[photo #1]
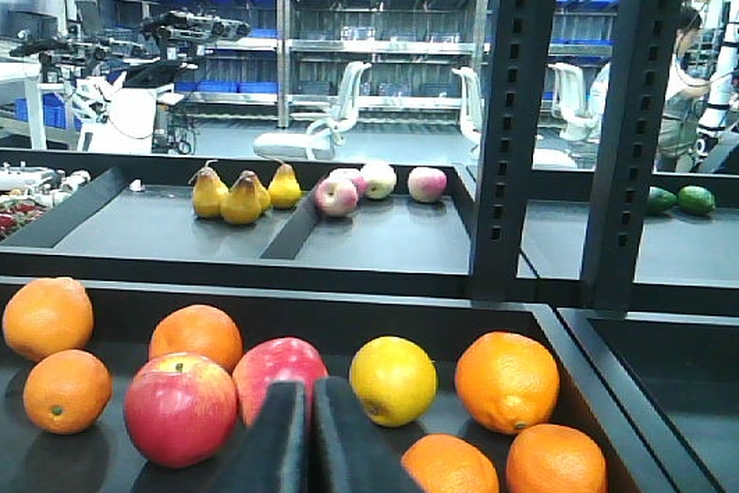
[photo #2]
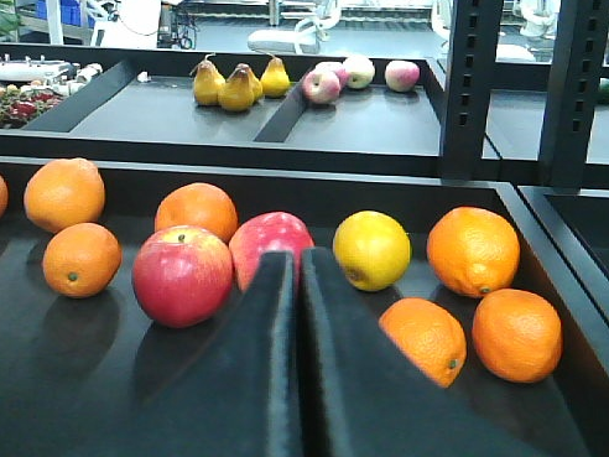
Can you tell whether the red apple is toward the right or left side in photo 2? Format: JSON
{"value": "left"}
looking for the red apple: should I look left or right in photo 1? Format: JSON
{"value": "left"}
